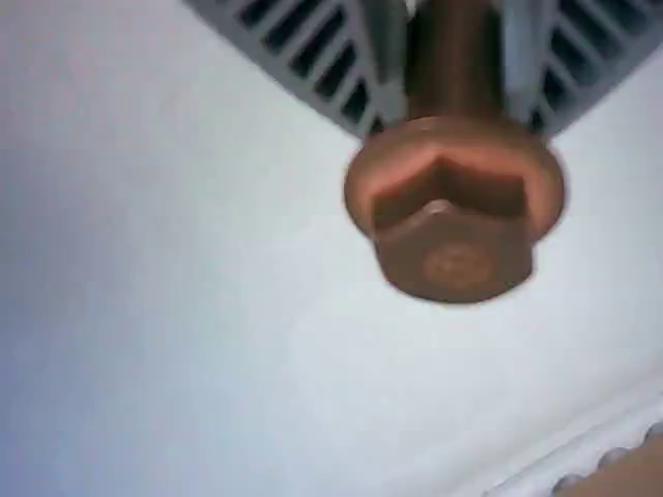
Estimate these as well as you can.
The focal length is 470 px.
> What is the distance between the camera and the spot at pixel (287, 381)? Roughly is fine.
10 inches
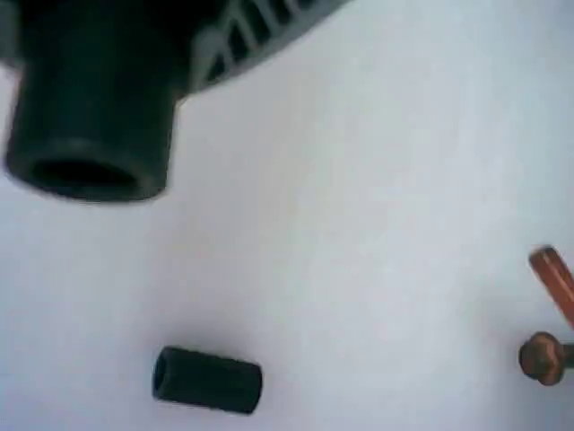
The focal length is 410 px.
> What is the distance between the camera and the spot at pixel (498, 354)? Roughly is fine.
10 inches
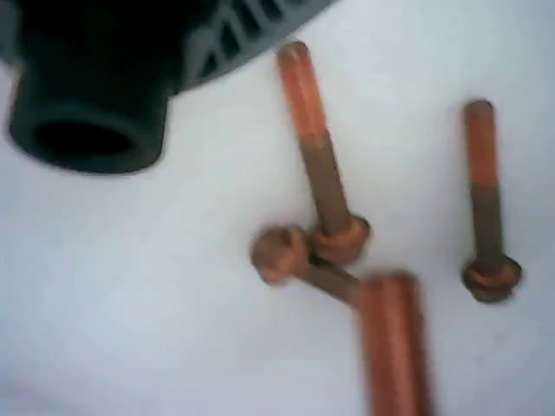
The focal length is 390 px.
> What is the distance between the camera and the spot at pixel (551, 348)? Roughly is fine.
8 inches
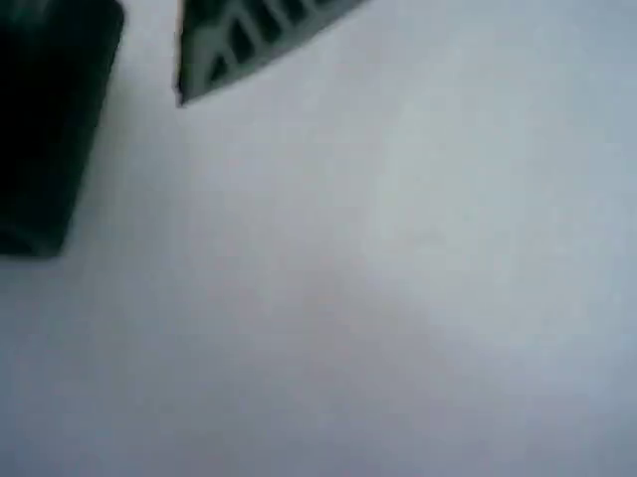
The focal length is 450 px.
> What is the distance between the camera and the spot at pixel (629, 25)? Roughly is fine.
6 inches
